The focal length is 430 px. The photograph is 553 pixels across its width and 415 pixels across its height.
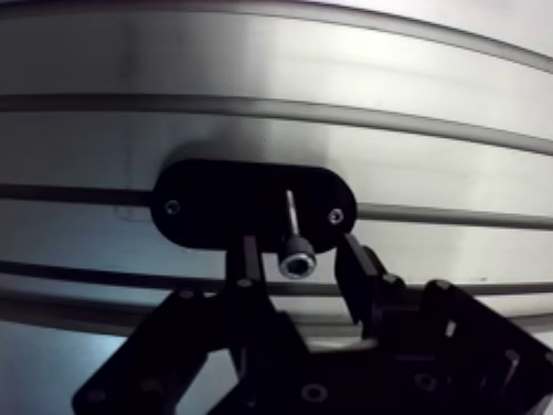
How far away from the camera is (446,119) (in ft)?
0.697

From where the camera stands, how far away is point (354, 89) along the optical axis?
202 mm

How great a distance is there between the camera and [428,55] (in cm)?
19.9

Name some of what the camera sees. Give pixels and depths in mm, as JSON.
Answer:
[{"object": "table", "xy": [201, 66], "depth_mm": 191}, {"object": "black plate", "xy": [224, 205], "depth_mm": 205}]

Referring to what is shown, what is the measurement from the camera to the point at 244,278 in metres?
0.140

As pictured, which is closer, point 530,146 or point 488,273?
point 530,146

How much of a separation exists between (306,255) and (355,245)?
0.020 meters

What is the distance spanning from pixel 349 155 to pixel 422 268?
0.087 metres

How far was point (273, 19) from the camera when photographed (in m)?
0.186

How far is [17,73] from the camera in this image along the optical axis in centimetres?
17.8

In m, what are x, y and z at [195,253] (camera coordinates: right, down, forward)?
(-0.043, 0.025, 0.225)

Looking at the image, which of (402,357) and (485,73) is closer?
(402,357)

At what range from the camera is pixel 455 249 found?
243 millimetres

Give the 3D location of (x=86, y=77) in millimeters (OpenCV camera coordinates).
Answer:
(-91, -64, 185)

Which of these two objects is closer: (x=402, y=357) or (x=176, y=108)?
(x=402, y=357)

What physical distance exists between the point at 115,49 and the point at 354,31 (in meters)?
0.116

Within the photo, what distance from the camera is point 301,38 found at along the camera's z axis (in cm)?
19.1

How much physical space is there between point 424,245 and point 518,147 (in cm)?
8.6
